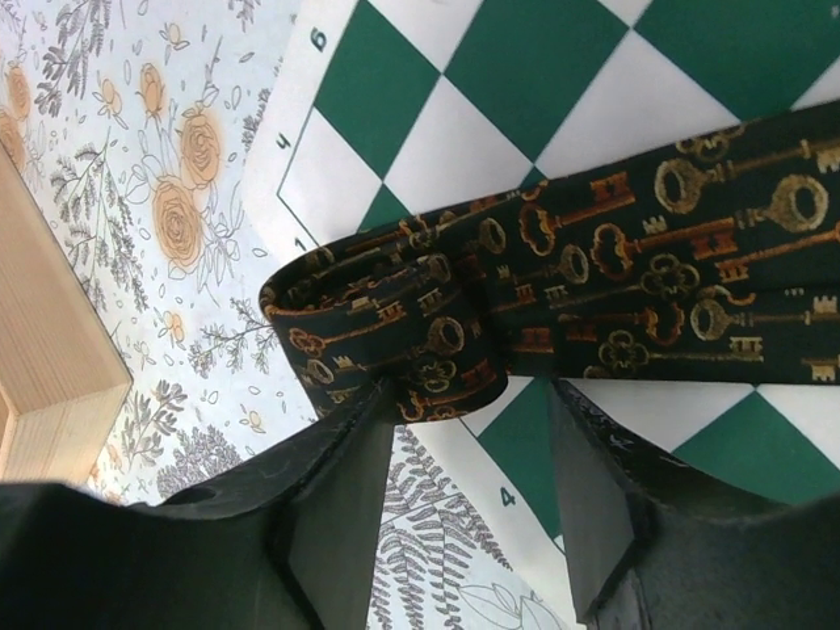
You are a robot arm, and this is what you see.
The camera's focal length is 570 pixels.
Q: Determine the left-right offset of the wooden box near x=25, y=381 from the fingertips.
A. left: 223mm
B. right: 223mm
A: A. left: 223mm
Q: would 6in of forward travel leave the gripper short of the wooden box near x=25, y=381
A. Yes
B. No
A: B. No
